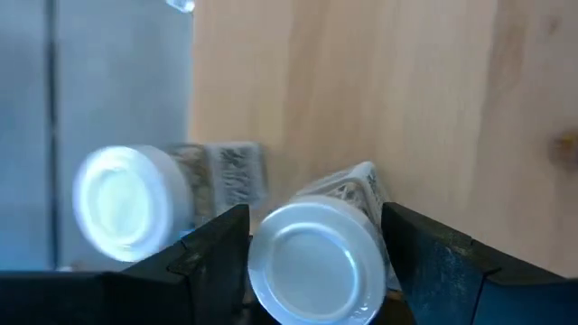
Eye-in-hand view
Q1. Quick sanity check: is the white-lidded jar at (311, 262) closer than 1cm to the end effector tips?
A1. No

